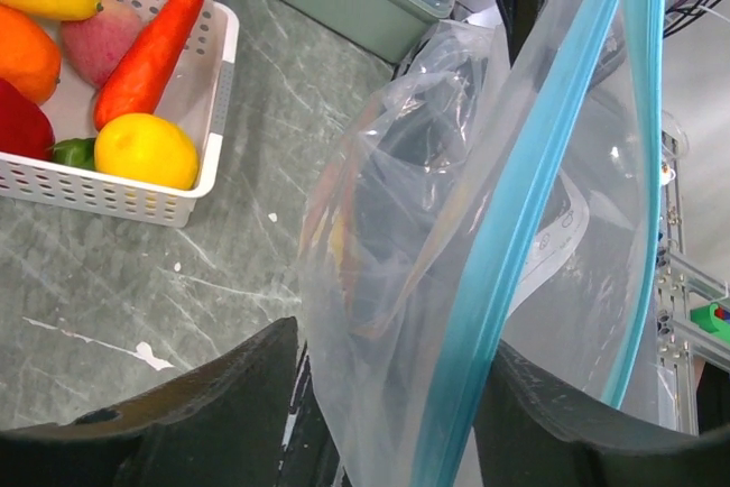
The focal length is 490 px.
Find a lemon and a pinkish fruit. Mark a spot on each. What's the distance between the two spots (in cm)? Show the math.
Lemon: pixel (145, 152), depth ≈ 37.8 cm
Pinkish fruit: pixel (99, 38), depth ≈ 40.9 cm
Difference in the image plane ≈ 12.0 cm
Depth difference = 40.9 − 37.8 = 3.1 cm
Straight-line distance = √(difference in the image plane² + depth difference²) = √(12.0² + 3.1²) = 12.4 cm
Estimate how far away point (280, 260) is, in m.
0.486
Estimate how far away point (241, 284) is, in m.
0.459
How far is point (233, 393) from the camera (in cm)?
9.2
